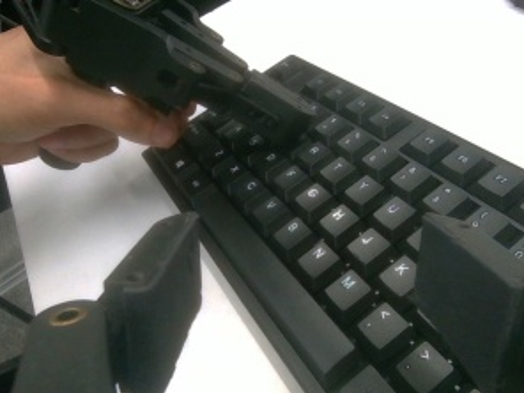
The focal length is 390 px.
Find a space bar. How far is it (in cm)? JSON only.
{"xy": [324, 349], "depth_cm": 13.8}
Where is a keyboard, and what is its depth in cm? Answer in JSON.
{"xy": [312, 208], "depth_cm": 17.8}
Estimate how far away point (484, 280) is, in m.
0.072
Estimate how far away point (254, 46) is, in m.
0.342
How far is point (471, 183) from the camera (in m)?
0.166
